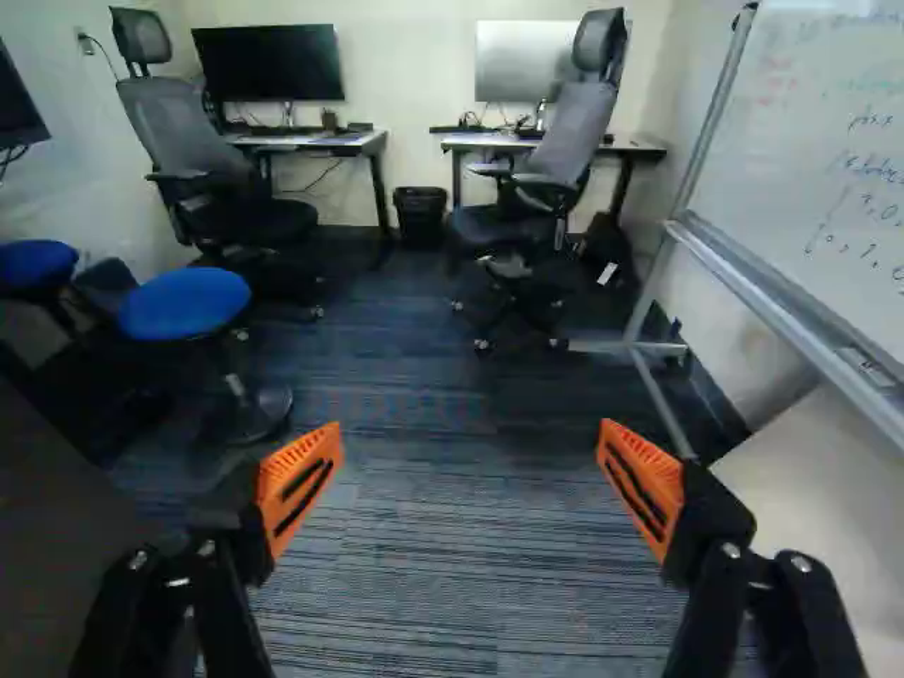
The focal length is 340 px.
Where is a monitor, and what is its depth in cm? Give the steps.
Position in the image: (252, 62)
Endpoints: (203, 64), (338, 61)
Size in the image = sqrt((338 - 203)^2 + (64 - 61)^2) = 135 px
Actual size: about 78.5 cm
Depth = focal length * actual size / size in the image = 340 * 78.5 / 135 = 197.7 cm
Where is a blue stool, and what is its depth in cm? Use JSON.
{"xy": [189, 304], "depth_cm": 92.4}
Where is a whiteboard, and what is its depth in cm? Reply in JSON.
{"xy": [801, 177], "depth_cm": 71.6}
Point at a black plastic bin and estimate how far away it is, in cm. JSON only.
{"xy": [418, 205], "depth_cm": 233.6}
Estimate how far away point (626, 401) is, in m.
1.397
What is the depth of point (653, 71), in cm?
197.9
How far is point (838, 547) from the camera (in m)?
0.695
